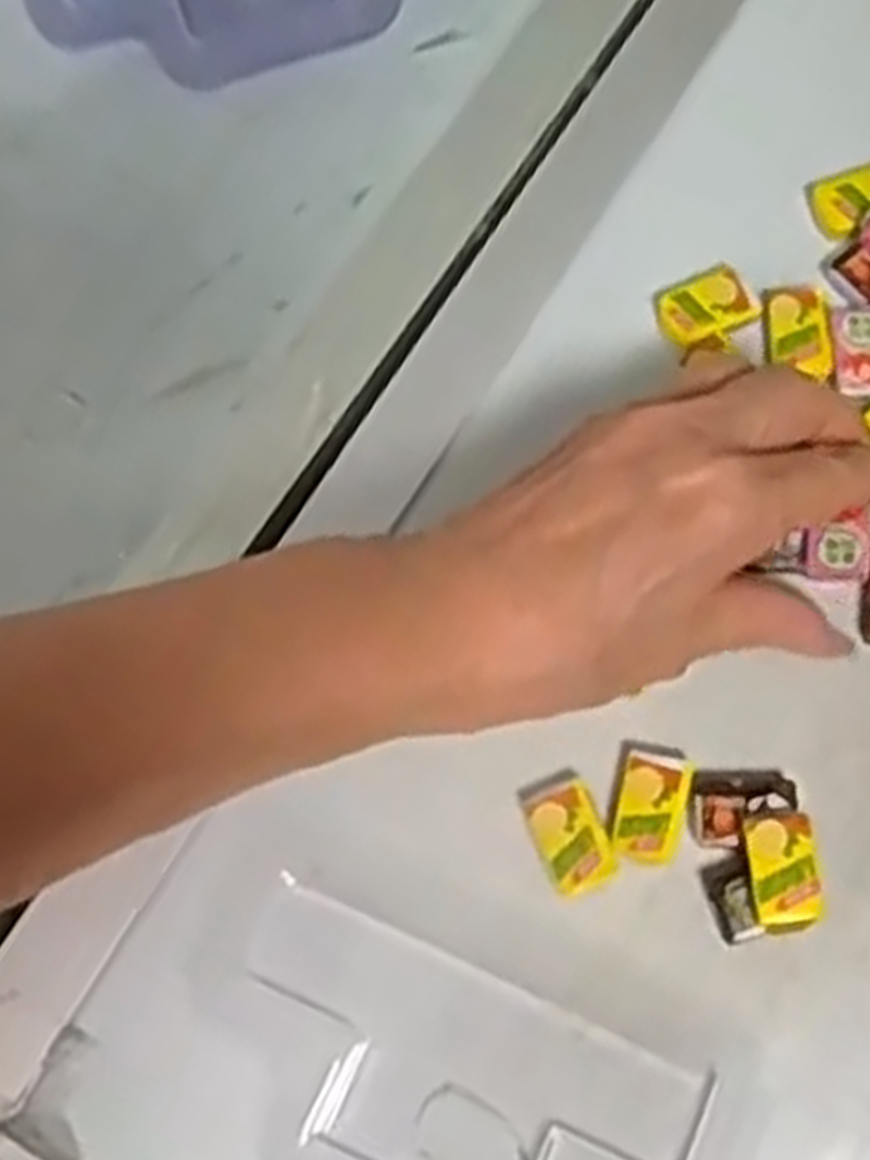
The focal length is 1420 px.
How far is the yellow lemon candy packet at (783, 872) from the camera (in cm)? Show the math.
Opposite edges: (775, 812), (793, 932)
Actual span ≈ 3.0 cm
Apparent span = √((793 − 775)² + (932 − 812)²) = 121 px
Depth = focal length × actual span ÷ apparent span = 1420 × 3.0 ÷ 121 = 35.2 cm
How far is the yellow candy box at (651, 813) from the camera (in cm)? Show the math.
Opposite edges: (657, 749), (639, 865)
Actual span ≈ 3.0 cm
Apparent span = √((657 − 639)² + (865 − 749)²) = 117 px
Depth = focal length × actual span ÷ apparent span = 1420 × 3.0 ÷ 117 = 36.4 cm
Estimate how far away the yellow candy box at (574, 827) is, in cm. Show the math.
Opposite edges: (545, 780), (591, 891)
Actual span ≈ 3.0 cm
Apparent span = √((591 − 545)² + (891 − 780)²) = 120 px
Depth = focal length × actual span ÷ apparent span = 1420 × 3.0 ÷ 120 = 35.5 cm
